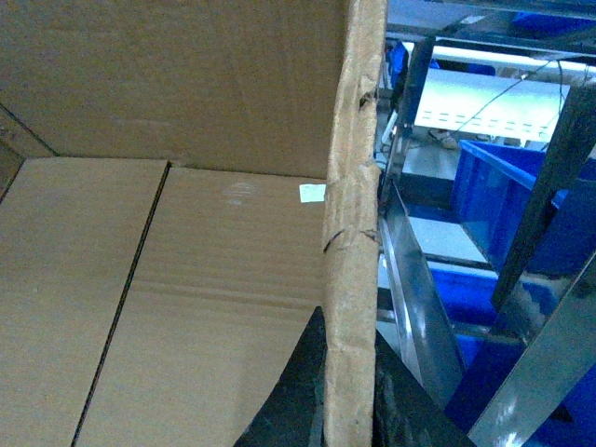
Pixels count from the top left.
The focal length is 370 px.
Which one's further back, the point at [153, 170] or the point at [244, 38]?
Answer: the point at [153, 170]
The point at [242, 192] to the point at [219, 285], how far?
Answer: about 79mm
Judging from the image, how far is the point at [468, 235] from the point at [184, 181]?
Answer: about 716mm
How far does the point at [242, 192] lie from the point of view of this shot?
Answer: about 302mm
